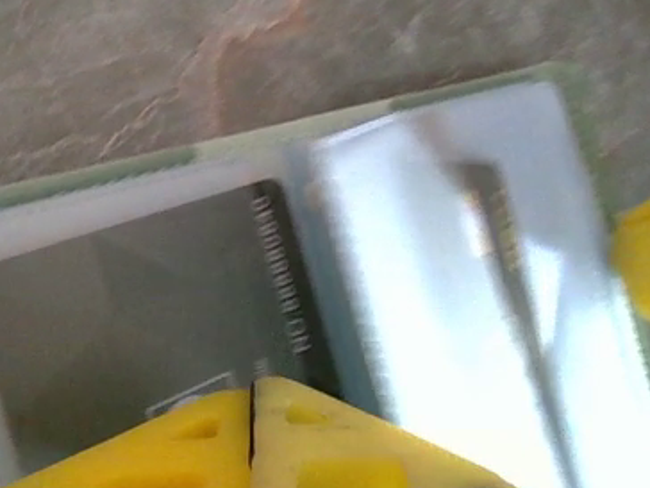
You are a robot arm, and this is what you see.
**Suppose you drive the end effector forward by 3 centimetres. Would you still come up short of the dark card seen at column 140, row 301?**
No

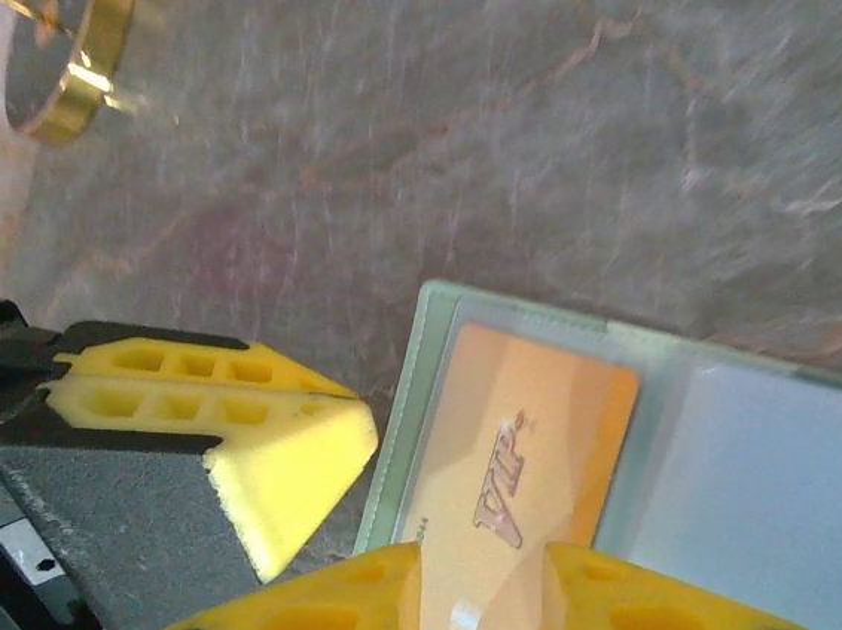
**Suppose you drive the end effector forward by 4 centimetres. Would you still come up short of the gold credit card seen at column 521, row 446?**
Yes

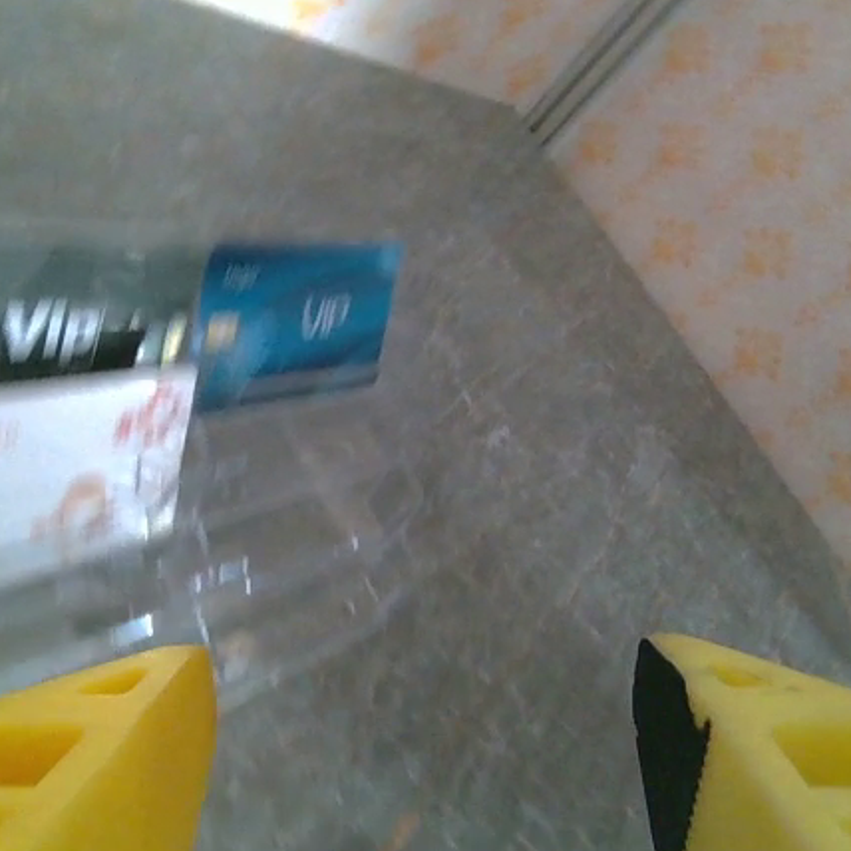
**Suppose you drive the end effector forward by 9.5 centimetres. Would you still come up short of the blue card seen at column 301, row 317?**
Yes

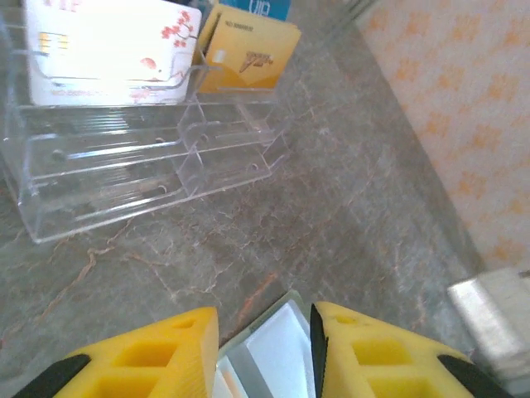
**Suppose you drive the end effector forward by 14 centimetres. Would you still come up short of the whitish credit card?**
No

